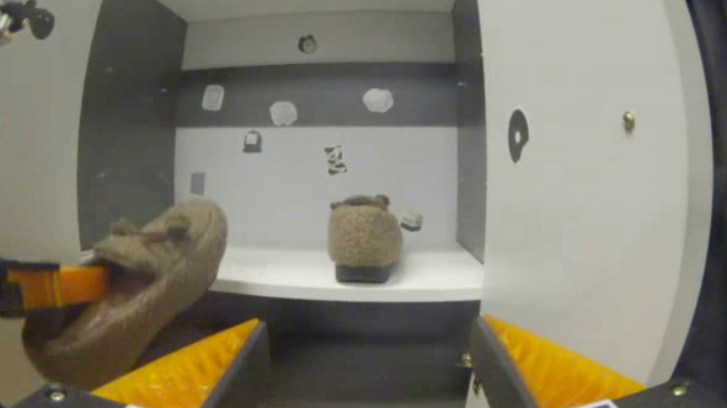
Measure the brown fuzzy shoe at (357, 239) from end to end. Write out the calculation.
Actual size ~ 7.5 cm
Edges: (329, 239), (401, 239)
Apparent size = 401 - 329 = 72 px
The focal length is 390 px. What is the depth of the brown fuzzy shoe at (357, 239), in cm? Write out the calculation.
Depth = focal length * actual size / apparent size = 390 * 7.5 / 72 = 40.6 cm
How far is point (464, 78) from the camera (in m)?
0.578
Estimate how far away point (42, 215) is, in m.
0.314
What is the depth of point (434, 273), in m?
0.425
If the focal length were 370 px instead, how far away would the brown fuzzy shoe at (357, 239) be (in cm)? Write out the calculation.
Depth = focal length * actual size / apparent size = 370 * 7.5 / 72 = 38.5 cm
